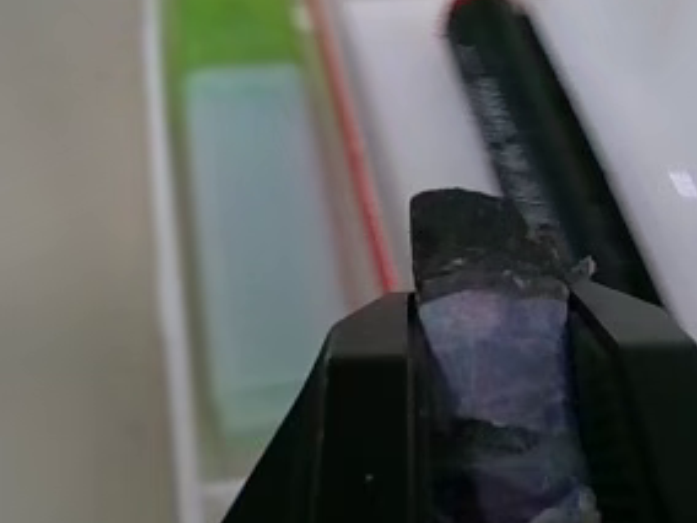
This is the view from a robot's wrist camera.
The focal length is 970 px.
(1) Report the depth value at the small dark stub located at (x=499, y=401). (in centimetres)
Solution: It's roughly 7.9 centimetres from the lens.
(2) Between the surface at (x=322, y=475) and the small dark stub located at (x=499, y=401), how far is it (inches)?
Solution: About 0.7 inches, straight-line.
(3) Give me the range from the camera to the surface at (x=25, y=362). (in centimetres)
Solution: The surface at (x=25, y=362) sits about 17.1 centimetres away.
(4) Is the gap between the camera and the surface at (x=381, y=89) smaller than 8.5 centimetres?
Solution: No
